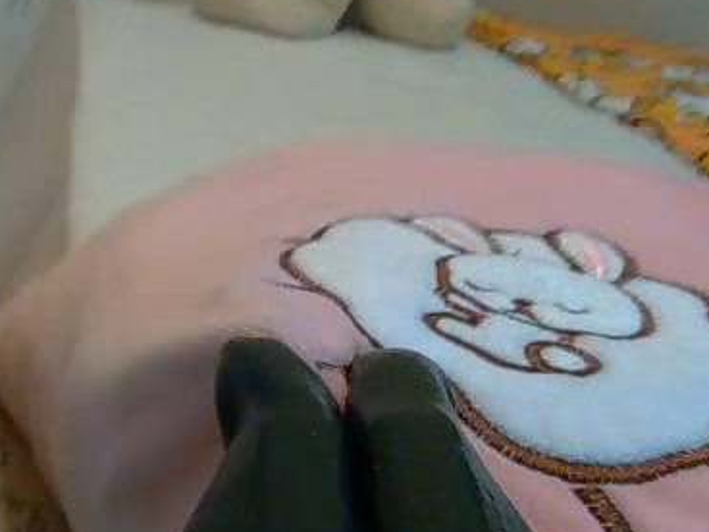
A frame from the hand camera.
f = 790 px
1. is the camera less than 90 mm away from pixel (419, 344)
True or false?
false
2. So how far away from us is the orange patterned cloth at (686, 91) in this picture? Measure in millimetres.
1332 mm
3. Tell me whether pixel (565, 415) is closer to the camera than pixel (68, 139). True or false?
true
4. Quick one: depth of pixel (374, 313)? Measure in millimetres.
143 mm
